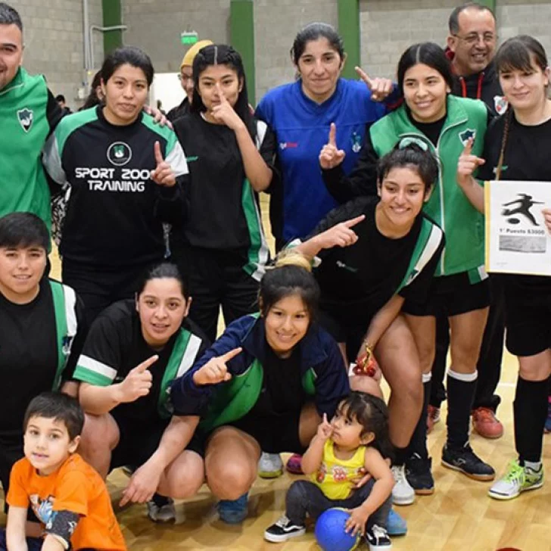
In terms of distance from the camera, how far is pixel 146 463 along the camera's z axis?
3037 mm

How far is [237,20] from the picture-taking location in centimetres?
1459

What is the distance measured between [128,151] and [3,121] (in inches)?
19.2

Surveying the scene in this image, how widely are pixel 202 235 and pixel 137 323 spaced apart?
530 millimetres

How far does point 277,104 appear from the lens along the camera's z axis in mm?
3678

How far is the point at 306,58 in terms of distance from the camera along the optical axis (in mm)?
3533

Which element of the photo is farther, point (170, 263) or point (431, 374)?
point (431, 374)

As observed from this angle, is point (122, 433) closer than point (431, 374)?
Yes

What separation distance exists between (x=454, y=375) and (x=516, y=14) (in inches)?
435

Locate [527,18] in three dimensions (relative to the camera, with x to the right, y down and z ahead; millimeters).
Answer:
(3925, -3996, 13273)

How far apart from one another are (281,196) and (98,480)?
1503 millimetres

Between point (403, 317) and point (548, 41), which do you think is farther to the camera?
point (548, 41)

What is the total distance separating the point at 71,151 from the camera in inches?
132

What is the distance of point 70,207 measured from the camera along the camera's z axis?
3393 mm

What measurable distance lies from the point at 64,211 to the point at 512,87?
181 centimetres

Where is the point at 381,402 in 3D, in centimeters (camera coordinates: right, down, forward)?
(40, 47, 318)

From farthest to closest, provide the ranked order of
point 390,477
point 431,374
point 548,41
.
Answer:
point 548,41, point 431,374, point 390,477

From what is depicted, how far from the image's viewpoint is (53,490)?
106 inches

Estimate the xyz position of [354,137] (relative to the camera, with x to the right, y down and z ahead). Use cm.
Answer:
(33, -58, 358)

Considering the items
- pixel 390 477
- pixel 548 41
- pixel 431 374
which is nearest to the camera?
pixel 390 477

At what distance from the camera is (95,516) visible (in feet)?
8.87

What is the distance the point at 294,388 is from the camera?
10.5 feet

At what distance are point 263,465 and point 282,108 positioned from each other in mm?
1547
